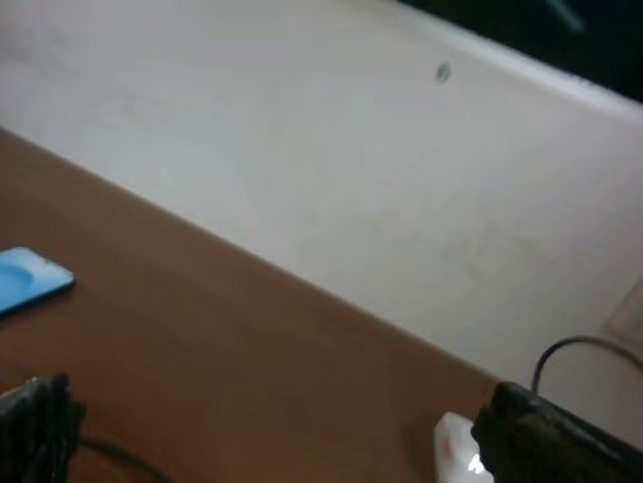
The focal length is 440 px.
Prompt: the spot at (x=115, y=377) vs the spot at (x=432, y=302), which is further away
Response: The spot at (x=432, y=302) is the more distant one.

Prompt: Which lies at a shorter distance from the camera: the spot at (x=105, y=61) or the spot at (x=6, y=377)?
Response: The closer one is the spot at (x=6, y=377).

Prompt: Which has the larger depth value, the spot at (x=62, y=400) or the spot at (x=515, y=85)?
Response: It's the spot at (x=515, y=85).

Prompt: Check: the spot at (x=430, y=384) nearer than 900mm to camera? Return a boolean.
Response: true

